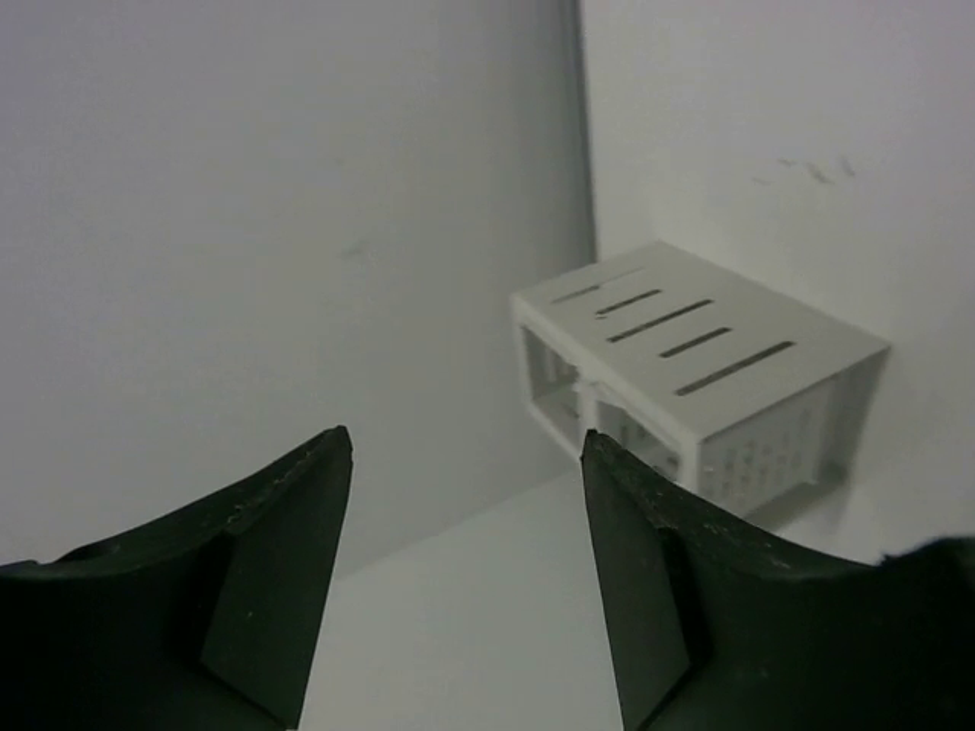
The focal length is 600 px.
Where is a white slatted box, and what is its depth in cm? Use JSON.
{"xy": [728, 384], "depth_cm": 29.9}
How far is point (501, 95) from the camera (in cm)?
51.3
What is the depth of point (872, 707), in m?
0.042
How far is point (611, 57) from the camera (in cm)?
41.1
